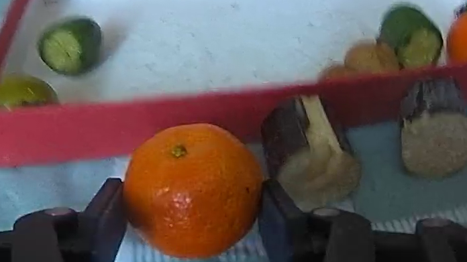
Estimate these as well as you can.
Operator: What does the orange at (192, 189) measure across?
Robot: 1.5 in.
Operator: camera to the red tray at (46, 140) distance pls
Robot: 8.2 in.
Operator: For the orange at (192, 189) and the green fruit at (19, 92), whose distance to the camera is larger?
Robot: The green fruit.
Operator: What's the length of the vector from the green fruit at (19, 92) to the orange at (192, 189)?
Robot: 4.6 in.
